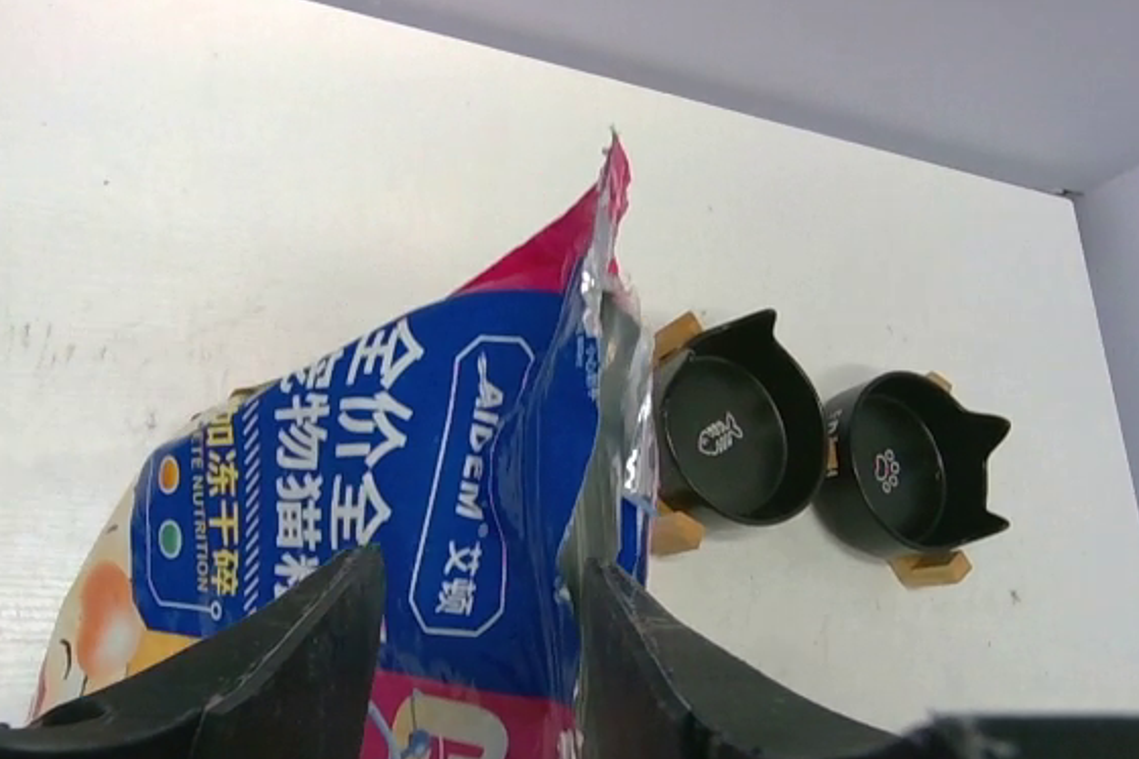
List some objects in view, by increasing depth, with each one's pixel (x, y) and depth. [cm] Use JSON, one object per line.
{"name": "wooden bowl stand", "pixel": [674, 532], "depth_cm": 46.8}
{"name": "black pet bowl", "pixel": [741, 436], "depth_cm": 52.3}
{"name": "black pet bowl", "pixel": [908, 473], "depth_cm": 57.4}

